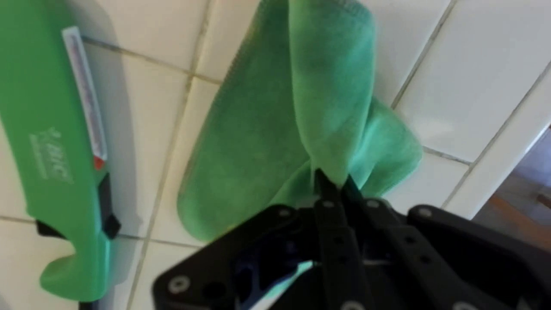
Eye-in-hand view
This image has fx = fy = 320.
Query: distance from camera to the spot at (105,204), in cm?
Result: 17
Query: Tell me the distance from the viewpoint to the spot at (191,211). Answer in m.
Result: 0.19
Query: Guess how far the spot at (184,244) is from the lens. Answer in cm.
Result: 21
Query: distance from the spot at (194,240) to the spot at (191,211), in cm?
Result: 3
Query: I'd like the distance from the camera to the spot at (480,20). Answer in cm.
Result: 16
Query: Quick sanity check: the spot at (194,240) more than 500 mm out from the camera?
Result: no
